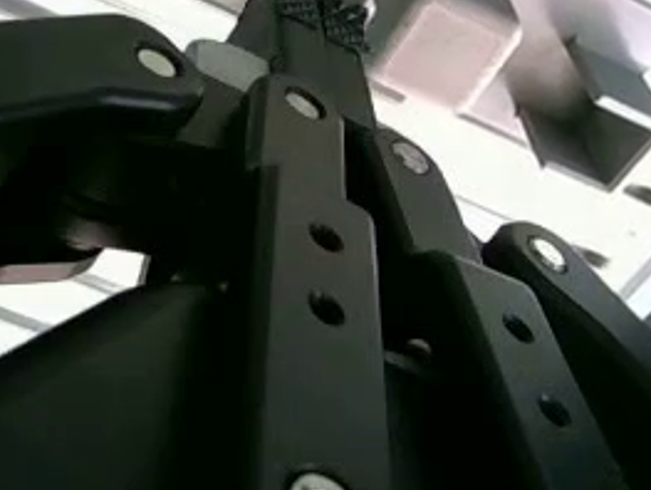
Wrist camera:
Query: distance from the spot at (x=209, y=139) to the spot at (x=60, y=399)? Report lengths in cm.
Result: I'd say 4.6 cm.
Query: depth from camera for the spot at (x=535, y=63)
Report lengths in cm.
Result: Roughly 39.2 cm from the viewpoint.
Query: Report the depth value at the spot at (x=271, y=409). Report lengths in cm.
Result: Estimated at 7.2 cm.
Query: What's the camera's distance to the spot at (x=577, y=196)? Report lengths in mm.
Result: Around 445 mm.
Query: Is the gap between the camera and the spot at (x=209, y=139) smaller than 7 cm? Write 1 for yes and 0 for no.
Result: 0
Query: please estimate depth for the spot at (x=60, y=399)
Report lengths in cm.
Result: Estimated at 7.2 cm.
